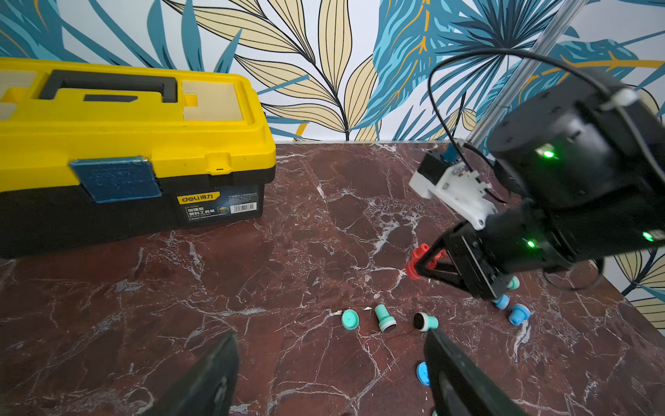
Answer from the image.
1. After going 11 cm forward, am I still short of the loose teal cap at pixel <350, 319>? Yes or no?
Yes
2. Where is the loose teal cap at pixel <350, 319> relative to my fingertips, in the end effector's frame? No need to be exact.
Right: 3 cm, down: 22 cm and forward: 19 cm
